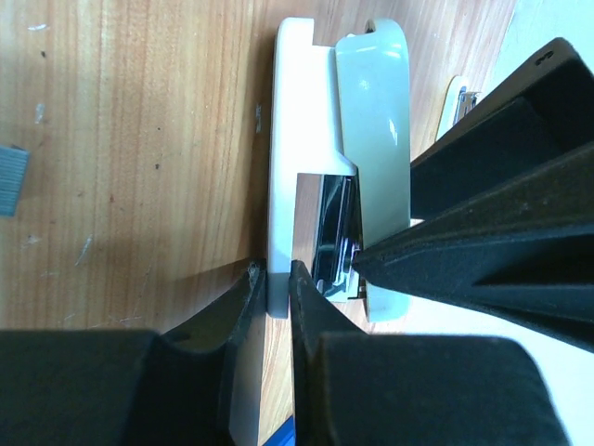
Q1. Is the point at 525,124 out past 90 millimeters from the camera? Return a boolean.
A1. true

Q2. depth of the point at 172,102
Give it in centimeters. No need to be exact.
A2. 10 centimeters

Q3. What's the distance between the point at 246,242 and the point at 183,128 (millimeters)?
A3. 55 millimeters

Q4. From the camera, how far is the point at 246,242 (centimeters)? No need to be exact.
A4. 14 centimeters

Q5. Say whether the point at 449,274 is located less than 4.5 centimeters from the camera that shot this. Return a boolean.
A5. false

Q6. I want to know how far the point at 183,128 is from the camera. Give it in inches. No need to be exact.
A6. 4 inches

